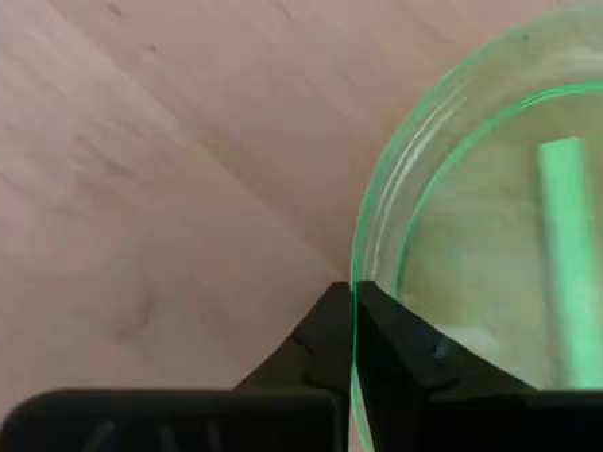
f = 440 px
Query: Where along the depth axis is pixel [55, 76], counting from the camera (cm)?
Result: 8.8
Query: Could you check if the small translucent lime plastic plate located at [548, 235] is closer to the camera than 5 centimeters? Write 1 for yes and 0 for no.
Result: 0
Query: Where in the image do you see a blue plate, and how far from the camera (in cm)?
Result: can't see any blue plate
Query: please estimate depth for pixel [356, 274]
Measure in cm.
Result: 11.0
